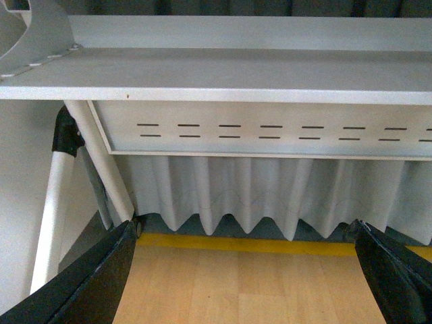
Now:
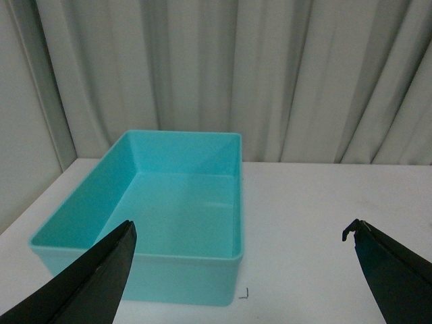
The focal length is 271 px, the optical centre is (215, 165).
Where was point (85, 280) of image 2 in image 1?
on the gripper
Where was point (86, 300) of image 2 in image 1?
on the gripper
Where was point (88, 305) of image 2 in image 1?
on the gripper
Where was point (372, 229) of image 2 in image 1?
on the gripper
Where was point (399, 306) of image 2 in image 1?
on the gripper
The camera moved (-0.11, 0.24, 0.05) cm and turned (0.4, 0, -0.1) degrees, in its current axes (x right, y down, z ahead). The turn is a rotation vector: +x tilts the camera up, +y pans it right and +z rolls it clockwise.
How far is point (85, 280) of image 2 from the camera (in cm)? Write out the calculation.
Same point in image 1: it moves with the camera, so can't triangulate
Estimated depth ≈ 6.9 cm
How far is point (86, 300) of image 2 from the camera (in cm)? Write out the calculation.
Same point in image 1: it moves with the camera, so can't triangulate
Estimated depth ≈ 6.9 cm
